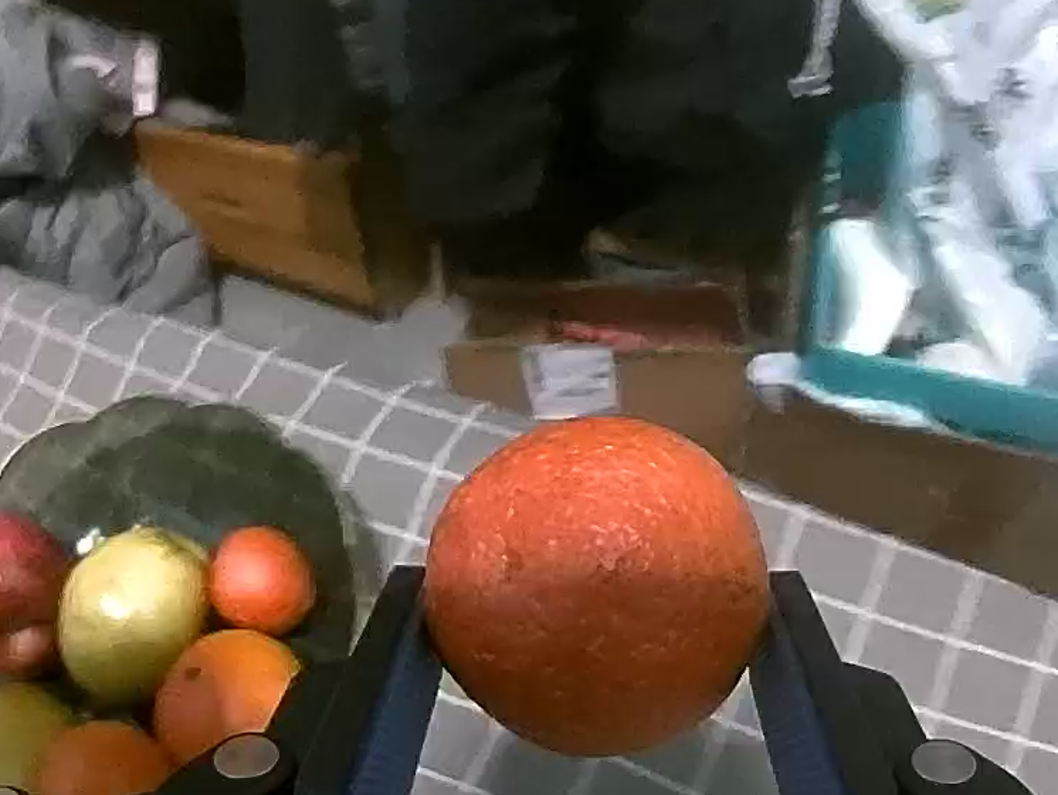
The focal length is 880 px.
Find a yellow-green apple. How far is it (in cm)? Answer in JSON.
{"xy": [132, 612], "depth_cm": 30.0}
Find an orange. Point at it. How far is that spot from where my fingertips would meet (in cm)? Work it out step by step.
Where the fingertips would meet: pixel (601, 617), depth ~ 12.9 cm
Orange: pixel (597, 584), depth ~ 9.3 cm
Forward = object depth - fingertip depth = 9.3 - 12.9 = -3.6 cm
Right of the fingertips ~ -0.1 cm
Down from the fingertips ~ -1.4 cm
Distance = sqrt(forward**2 + right**2 + down**2) = sqrt((-3.6)**2 + (-0.1)**2 + (-1.4)**2) = 3.9 cm
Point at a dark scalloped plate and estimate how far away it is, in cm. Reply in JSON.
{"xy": [284, 462], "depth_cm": 37.5}
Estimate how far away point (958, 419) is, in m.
0.48
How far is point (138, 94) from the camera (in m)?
0.89
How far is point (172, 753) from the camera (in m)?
0.27
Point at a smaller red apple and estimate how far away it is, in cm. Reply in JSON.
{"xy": [9, 574], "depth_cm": 30.4}
